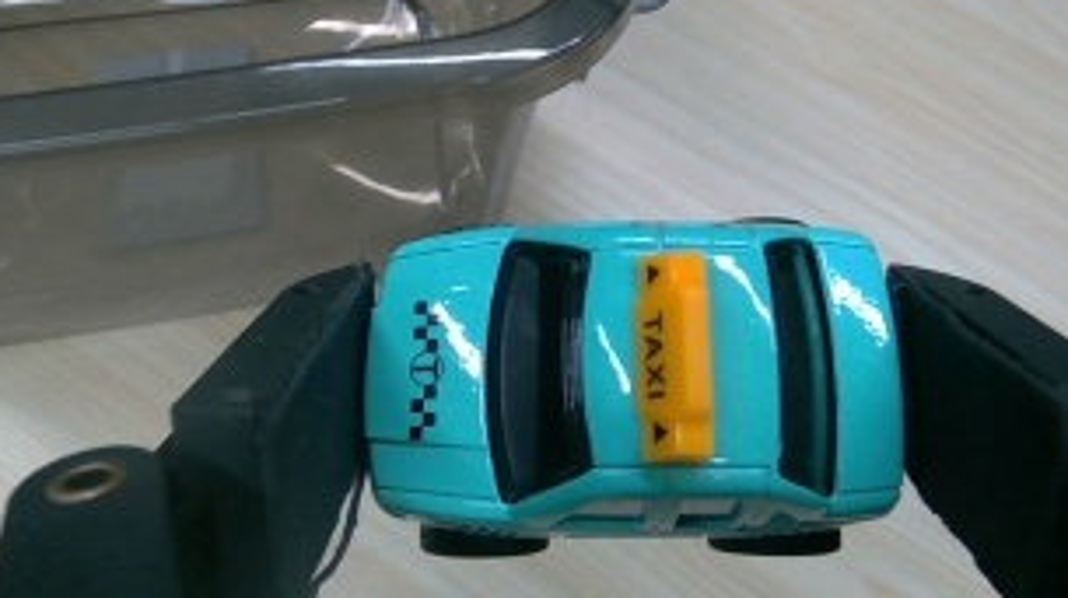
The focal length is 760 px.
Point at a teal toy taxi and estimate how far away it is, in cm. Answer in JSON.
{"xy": [635, 375], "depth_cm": 7.4}
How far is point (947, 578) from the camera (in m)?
0.22
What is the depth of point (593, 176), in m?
0.26
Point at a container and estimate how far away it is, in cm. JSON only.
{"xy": [257, 12], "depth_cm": 27.1}
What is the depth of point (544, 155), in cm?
26.2
